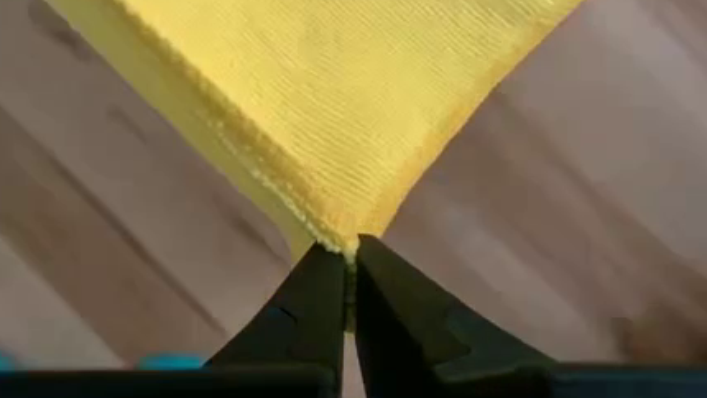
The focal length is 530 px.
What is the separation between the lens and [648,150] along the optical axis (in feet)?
0.620

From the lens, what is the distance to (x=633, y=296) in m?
0.198

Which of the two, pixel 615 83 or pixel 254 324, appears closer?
pixel 254 324

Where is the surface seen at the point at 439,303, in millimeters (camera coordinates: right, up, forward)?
(12, -14, 77)

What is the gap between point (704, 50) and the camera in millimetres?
182

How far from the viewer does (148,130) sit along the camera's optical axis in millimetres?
195

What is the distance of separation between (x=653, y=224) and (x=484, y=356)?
157mm

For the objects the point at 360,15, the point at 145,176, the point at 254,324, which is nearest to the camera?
the point at 254,324

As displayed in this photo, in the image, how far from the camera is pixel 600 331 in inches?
7.92

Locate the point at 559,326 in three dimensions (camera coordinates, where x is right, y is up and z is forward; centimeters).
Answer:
(7.3, -4.5, 20.2)

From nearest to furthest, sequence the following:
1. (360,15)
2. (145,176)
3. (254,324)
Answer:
(254,324), (360,15), (145,176)

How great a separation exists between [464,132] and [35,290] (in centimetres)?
18.2

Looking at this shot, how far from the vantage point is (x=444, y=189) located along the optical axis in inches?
7.64

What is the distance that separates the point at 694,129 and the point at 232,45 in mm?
158

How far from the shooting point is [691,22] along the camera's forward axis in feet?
0.593

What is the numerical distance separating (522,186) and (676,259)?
5.8 cm

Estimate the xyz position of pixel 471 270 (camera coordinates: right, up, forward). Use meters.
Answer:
(0.042, -0.026, 0.199)

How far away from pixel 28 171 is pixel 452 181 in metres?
0.165

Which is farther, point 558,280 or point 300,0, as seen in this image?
point 558,280

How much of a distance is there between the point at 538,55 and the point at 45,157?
0.188 meters

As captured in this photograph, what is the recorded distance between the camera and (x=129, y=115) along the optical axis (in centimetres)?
19.4

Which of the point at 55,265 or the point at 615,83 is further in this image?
the point at 55,265

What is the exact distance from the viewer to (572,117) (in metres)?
0.188
